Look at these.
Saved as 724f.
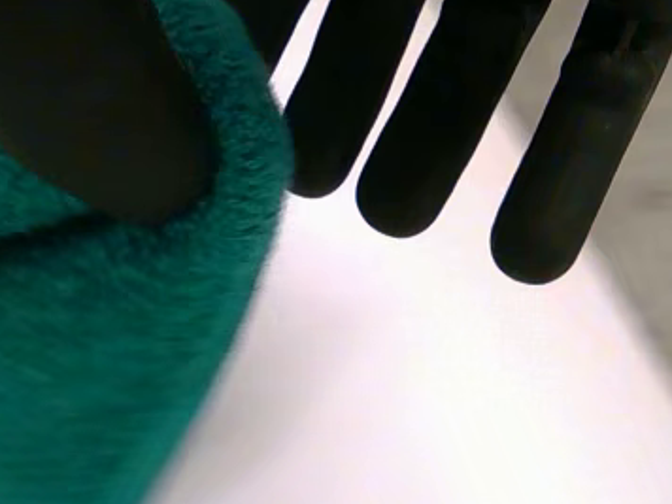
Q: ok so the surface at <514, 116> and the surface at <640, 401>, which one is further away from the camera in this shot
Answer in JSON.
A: {"answer": "surface at <514, 116>"}
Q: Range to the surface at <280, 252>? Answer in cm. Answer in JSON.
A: {"answer_cm": 39.2}
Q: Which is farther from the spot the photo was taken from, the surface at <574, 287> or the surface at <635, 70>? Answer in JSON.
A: {"answer": "surface at <574, 287>"}
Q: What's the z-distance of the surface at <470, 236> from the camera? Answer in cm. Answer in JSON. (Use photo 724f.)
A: {"answer_cm": 52.6}
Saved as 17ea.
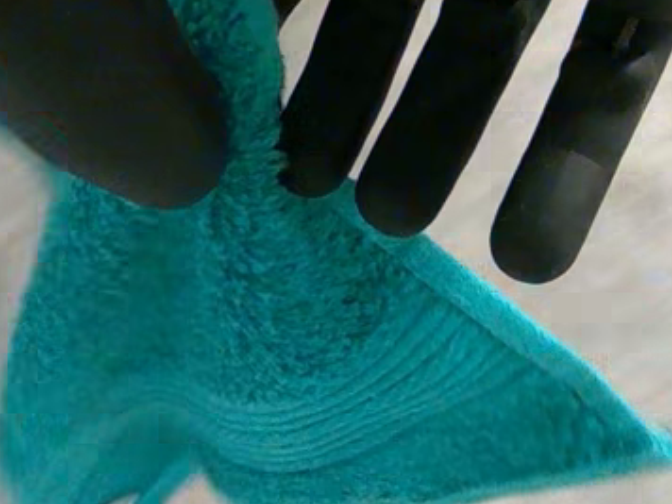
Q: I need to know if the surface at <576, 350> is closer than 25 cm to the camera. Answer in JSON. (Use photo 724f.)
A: {"answer": false}
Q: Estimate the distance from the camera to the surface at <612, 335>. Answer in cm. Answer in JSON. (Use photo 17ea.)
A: {"answer_cm": 56.7}
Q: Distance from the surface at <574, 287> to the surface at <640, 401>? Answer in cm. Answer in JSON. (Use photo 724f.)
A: {"answer_cm": 9.9}
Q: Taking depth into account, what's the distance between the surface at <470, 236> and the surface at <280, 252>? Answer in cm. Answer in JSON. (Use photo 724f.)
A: {"answer_cm": 18.3}
